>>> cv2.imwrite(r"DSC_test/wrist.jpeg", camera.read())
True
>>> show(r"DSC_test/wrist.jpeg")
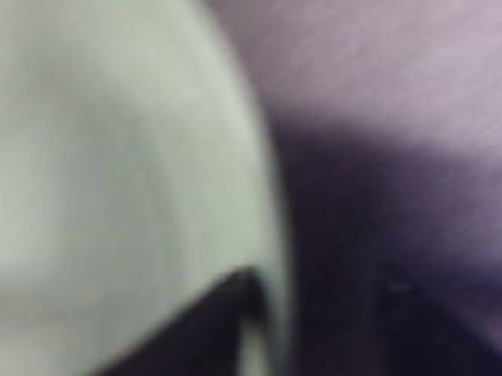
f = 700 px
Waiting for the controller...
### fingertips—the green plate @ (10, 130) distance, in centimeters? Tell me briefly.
roughly 7.2 centimetres

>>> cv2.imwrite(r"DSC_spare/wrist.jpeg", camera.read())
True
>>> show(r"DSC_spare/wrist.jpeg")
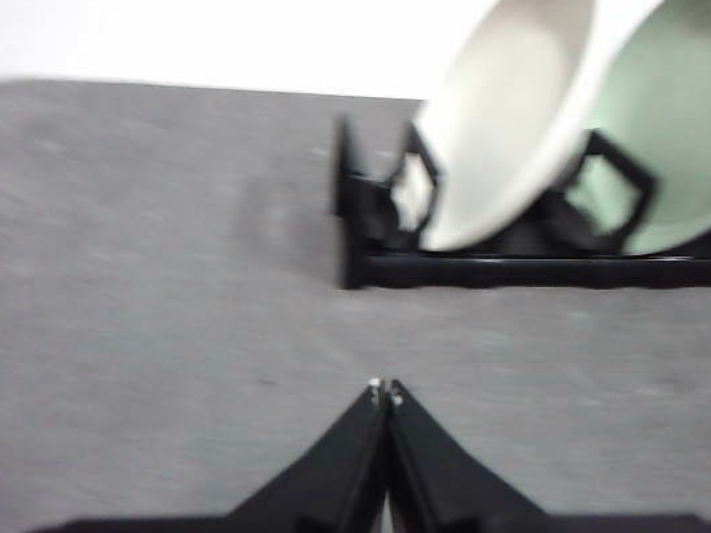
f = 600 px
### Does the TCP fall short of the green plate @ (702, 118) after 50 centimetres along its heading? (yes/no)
No.

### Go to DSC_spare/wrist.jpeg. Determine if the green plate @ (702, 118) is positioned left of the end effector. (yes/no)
No.

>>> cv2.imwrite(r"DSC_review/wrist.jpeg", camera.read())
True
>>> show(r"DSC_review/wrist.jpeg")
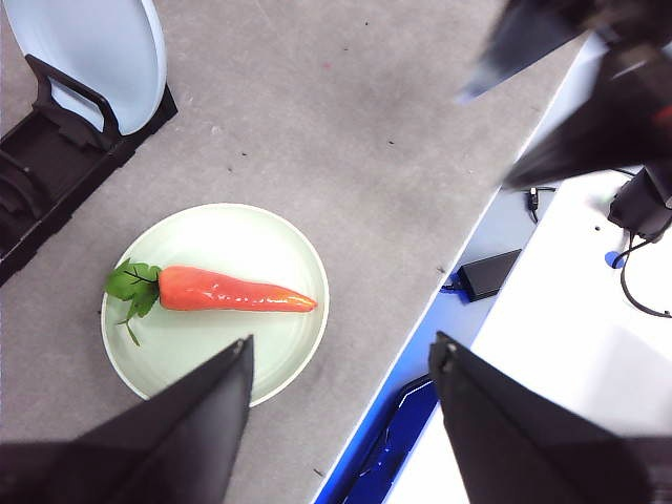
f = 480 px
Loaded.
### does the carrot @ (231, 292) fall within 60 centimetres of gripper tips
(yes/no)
Yes.

